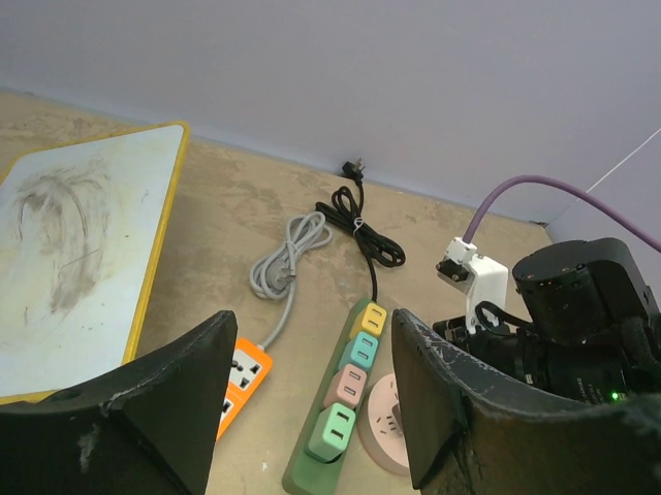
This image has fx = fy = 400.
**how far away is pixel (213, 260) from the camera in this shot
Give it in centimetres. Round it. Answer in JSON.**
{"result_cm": 52}

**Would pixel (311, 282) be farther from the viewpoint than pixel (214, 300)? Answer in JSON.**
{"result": true}

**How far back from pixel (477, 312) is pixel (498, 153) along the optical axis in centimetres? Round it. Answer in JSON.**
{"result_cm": 45}

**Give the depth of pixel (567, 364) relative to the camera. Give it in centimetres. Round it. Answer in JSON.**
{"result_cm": 28}

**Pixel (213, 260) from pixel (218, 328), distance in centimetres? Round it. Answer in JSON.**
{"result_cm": 41}

